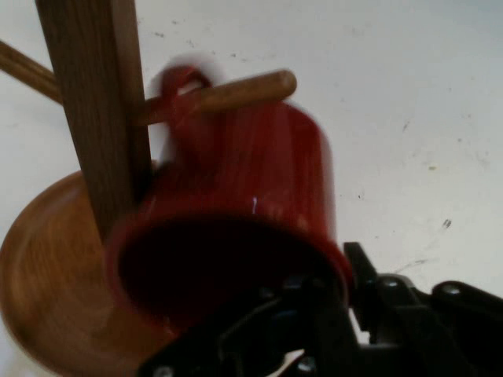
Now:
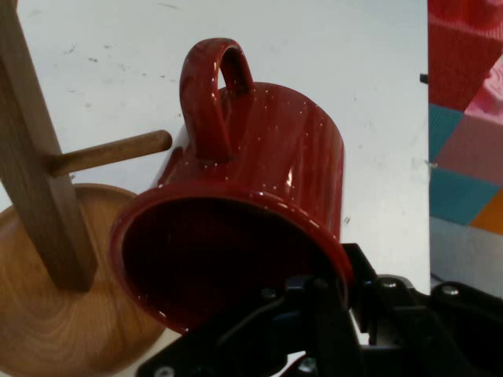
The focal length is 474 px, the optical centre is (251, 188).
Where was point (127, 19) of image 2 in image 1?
out of view
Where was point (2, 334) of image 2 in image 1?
[45, 323]
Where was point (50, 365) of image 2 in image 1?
[97, 364]
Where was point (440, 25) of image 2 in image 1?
out of view
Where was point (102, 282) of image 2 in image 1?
hidden
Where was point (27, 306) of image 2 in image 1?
[75, 292]
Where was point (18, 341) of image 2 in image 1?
[62, 332]
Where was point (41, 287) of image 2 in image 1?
[93, 271]
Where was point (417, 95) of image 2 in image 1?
out of view
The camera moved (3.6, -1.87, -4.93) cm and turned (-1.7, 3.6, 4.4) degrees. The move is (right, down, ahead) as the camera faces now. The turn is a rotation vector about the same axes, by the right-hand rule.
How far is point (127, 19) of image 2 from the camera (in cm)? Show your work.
Same point in image 1: out of view, so can't triangulate
Depth ≈ 53.3 cm
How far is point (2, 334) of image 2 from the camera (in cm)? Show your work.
Same point in image 1: (45, 323)
Lens distortion: small
Corrected for the turn = (45, 323) rotated by (1.7, -3.6, -4.4) degrees = (21, 328)
Shift in x = 21 − 2 = 19 px
Pixels from centre = 21 − 251 = -230 px
Depth = (focal length × move right − pixels from centre × move ahead) / shift = (474 × 3.6 − (-230) × (-4.93)) / 19 = (1706.4 − 1133.9) / 19 = 572.5 / 19 = 30.1 cm
